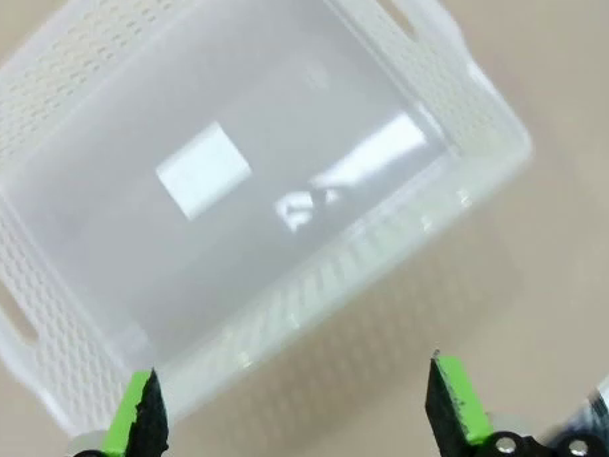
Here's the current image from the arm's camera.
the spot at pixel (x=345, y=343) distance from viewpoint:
12 in
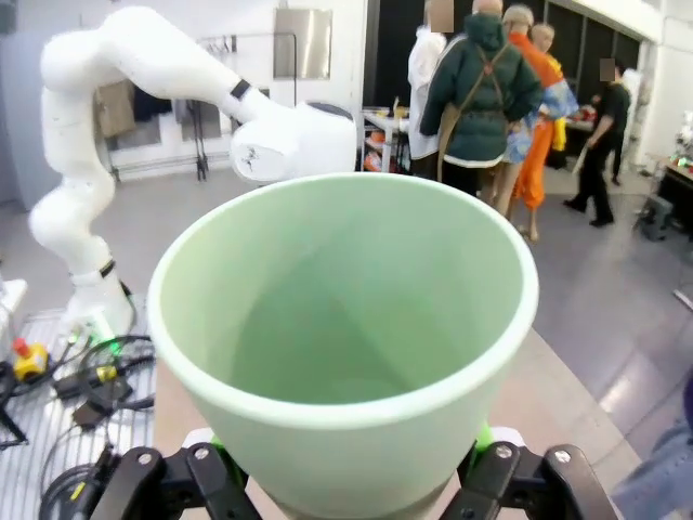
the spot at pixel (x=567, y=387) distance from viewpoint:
63 in
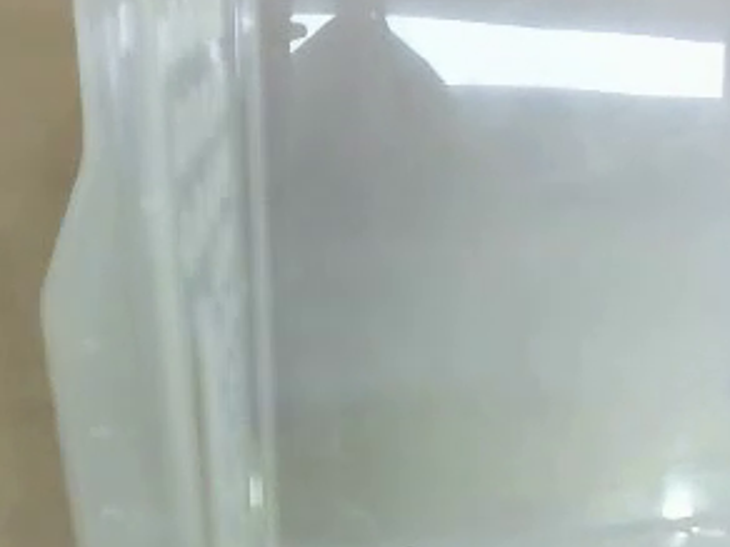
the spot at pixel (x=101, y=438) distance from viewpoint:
4 in
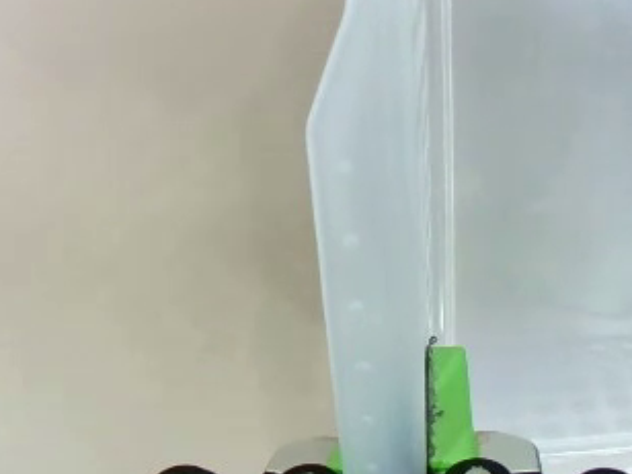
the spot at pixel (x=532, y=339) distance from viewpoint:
8 in
